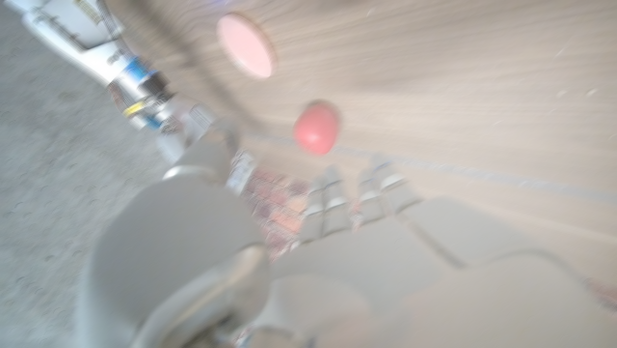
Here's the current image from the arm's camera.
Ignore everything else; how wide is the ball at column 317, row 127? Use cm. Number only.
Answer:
7.1
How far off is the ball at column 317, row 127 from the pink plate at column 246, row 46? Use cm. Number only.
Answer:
16.2
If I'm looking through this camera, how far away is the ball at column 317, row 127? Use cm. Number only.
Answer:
34.2
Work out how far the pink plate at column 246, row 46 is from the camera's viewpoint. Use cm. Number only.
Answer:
33.6
